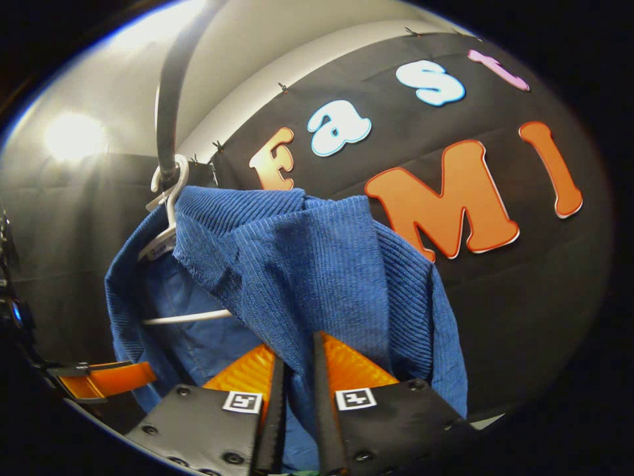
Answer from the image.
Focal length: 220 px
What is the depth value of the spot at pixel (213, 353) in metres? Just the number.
0.176
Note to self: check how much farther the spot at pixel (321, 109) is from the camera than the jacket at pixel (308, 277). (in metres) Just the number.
0.550
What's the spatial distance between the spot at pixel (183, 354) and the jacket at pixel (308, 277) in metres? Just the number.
0.201
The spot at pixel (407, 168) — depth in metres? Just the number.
0.533
